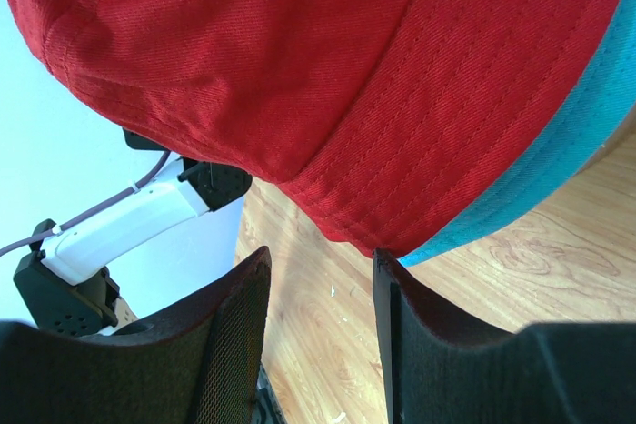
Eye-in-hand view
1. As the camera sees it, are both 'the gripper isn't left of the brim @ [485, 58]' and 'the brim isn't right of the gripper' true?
no
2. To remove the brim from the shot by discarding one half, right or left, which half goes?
right
